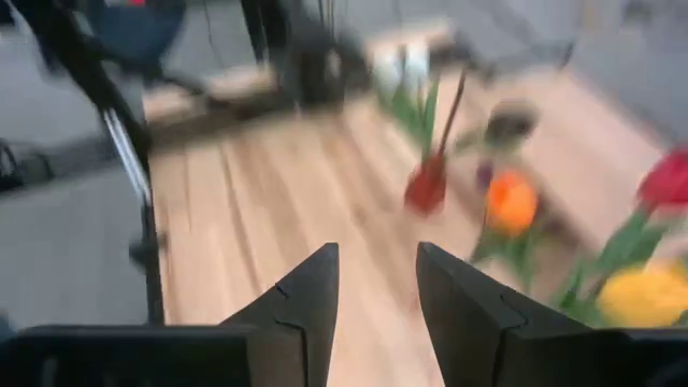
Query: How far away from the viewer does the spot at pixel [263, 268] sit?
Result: The spot at pixel [263, 268] sits about 54.1 centimeters away.
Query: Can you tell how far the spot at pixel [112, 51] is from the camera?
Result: The depth is 52.8 centimeters.
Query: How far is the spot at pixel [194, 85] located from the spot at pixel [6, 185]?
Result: Estimated: 38.3 centimeters.
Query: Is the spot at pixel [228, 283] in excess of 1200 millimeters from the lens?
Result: No.
